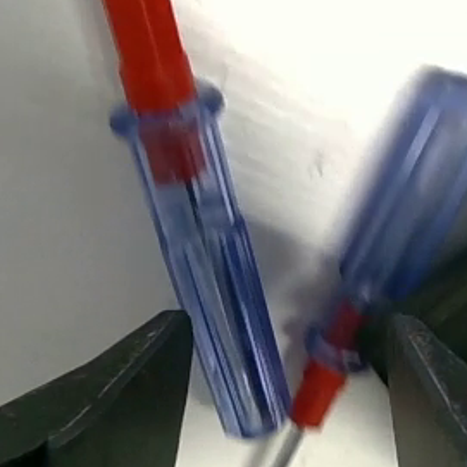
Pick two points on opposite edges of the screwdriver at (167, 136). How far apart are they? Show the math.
Actual span ~ 1.9 cm
Endpoints: (132, 150), (216, 119)
Apparent span = sqrt((216 - 132)**2 + (150 - 119)**2) = 90 px
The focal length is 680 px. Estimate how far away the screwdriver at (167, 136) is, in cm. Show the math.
Distance from the camera = focal length * actual span / apparent span = 680 * 1.9 / 90 = 14.4 cm
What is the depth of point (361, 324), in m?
0.178
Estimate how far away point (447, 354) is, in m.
0.115
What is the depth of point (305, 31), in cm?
15.4
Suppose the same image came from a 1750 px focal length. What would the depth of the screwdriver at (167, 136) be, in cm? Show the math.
Distance from the camera = focal length * actual span / apparent span = 1750 * 1.9 / 90 = 36.9 cm
